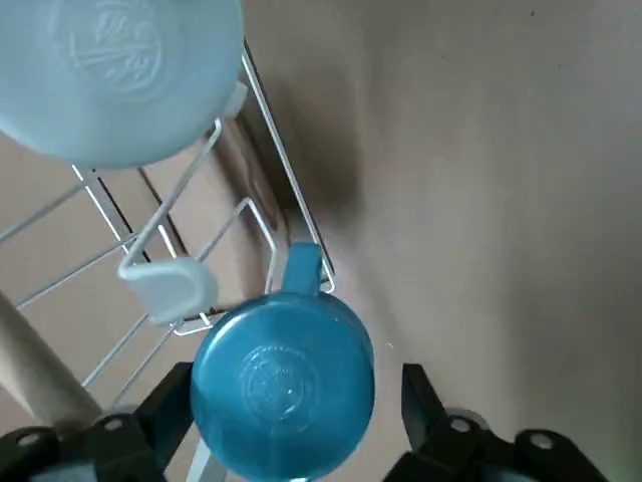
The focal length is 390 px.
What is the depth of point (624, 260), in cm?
28.3
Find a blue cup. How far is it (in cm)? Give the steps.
Location: (283, 391)
Edges: (229, 314), (359, 442)
Span in the image = sqrt((359 - 229)^2 + (442 - 314)^2) = 182 px
Physical span: about 6.0 cm
Depth = focal length * physical span / span in the image = 390 * 6.0 / 182 = 12.9 cm
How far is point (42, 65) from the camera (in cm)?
7.9
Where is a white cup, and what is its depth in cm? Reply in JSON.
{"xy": [119, 73], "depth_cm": 8.8}
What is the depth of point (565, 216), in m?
0.268
